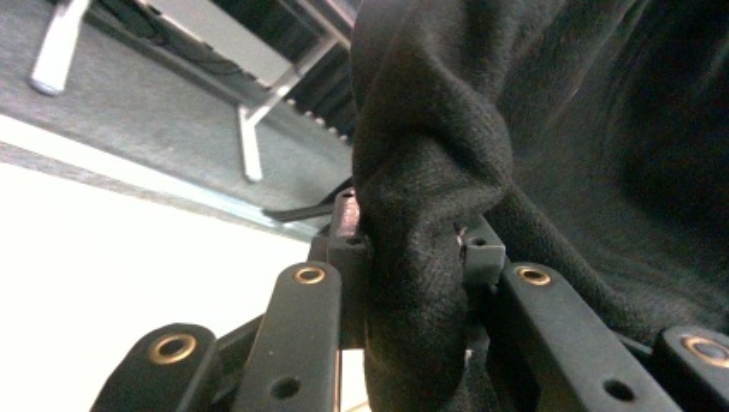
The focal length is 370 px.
> What is the depth value of point 279,76 in metres?
Around 1.7 metres
> From the camera's point of view, which is nearer: point 330,179 or point 165,36?
Point 165,36
> point 21,289 vs point 109,45, which is further away
Point 109,45
> How far is point 19,229 from me, looking through this camera in metres?
Around 0.3 metres
> Please report the distance between the lens and point 145,318. Report lengths in metres.
Around 0.3 metres
> In the actual world, point 279,76 is how far from point 165,36 in metres?
Around 0.5 metres
